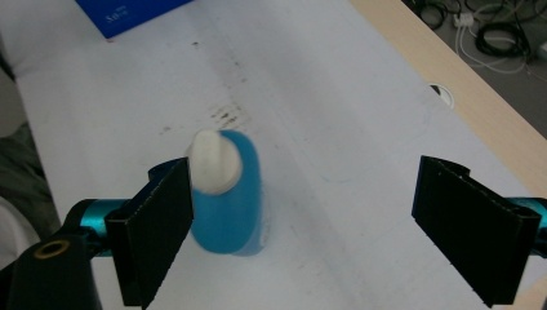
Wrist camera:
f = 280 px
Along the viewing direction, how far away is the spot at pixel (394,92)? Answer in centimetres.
It's 38.7 centimetres away.
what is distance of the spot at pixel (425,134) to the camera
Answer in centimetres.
Roughly 36.4 centimetres from the viewpoint.
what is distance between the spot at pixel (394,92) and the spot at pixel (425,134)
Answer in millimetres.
72 millimetres or so.
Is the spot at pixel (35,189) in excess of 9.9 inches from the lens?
yes
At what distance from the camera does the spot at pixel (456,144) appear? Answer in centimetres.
It's about 35.8 centimetres away.
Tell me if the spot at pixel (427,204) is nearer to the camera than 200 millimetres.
yes
